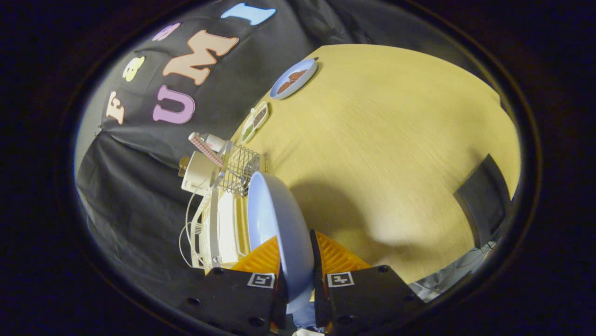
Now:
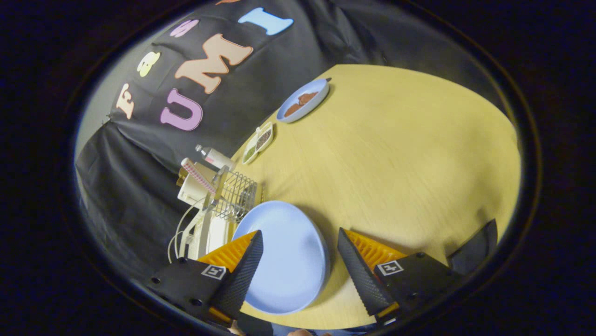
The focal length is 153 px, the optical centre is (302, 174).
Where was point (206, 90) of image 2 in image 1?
[196, 82]
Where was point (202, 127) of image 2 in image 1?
[195, 117]
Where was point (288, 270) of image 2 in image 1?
hidden
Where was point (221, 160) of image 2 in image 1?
[220, 143]
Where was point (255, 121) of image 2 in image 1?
[248, 105]
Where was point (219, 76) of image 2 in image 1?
[207, 67]
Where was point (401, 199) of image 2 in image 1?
[395, 143]
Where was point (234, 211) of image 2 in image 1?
[240, 182]
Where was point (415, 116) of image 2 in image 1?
[398, 80]
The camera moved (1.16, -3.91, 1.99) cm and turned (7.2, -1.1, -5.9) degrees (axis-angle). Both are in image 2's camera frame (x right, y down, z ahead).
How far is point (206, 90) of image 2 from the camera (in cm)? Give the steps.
Same point in image 1: (196, 82)
Lens distortion: too large to triangulate
Depth by eye: about 58.5 cm
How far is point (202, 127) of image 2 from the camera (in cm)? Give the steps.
Same point in image 1: (195, 117)
Lens distortion: too large to triangulate
Depth by eye: about 74.3 cm
